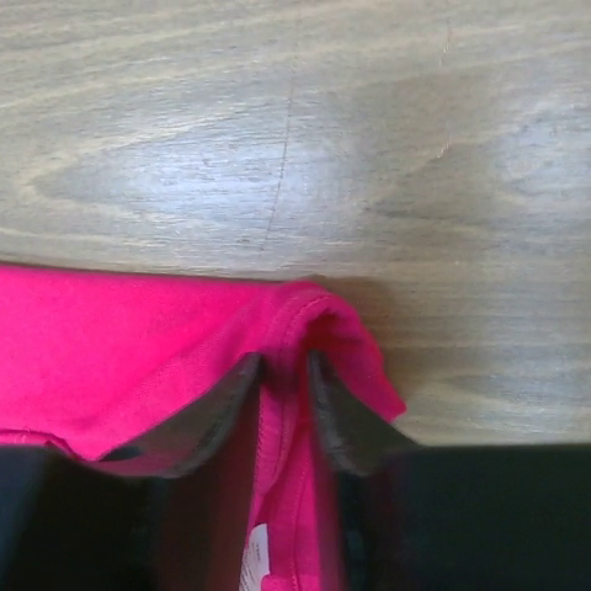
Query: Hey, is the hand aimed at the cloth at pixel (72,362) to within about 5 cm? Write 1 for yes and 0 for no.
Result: 0
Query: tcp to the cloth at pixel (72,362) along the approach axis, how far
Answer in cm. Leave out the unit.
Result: 2.5
